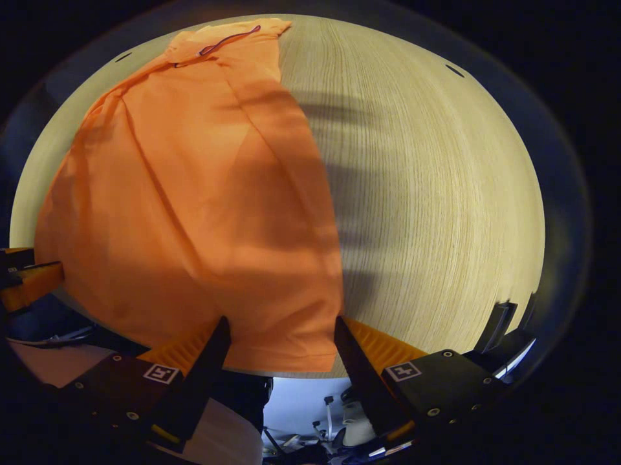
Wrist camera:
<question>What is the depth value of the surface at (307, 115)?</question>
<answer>14.2 centimeters.</answer>
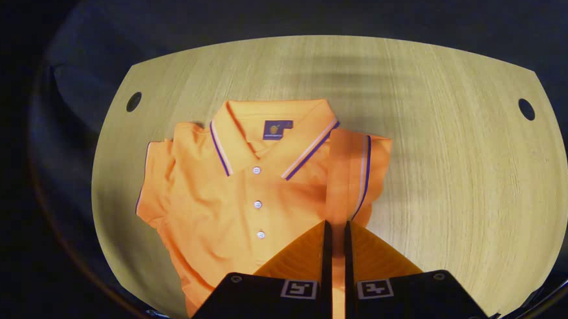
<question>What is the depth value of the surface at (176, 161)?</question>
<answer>29.0 centimeters.</answer>
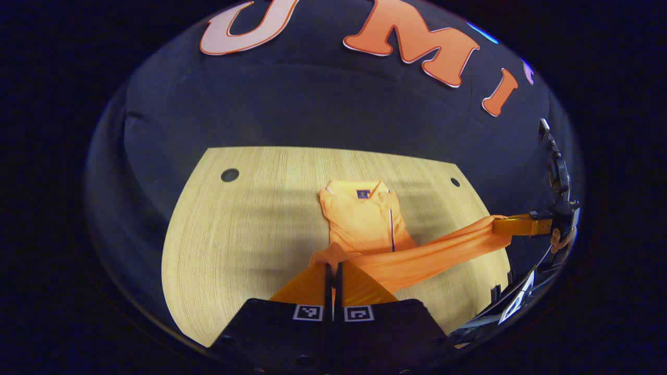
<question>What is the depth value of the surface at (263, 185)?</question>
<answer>43.5 centimeters.</answer>
